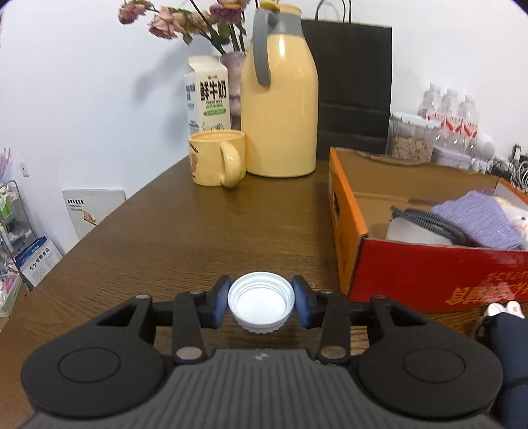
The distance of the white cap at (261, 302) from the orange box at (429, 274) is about 11 centimetres.
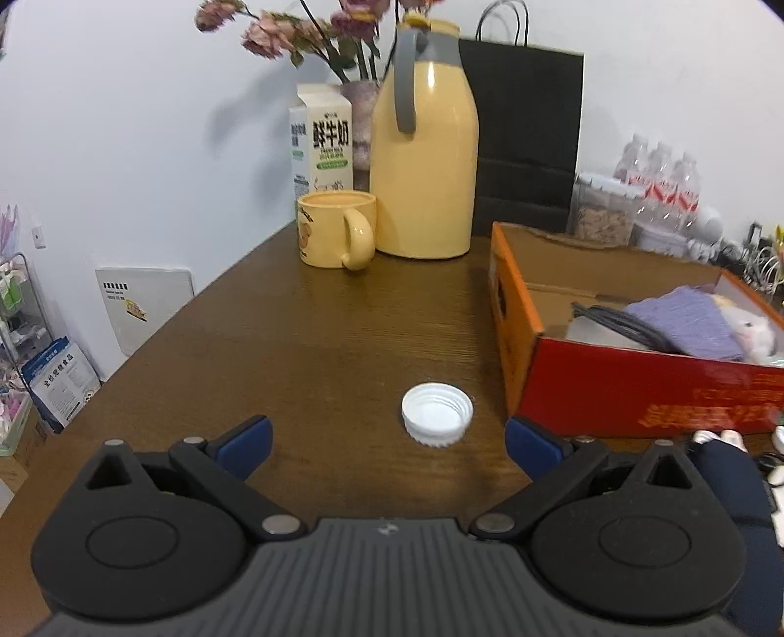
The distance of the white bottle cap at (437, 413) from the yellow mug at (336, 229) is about 26 centimetres.
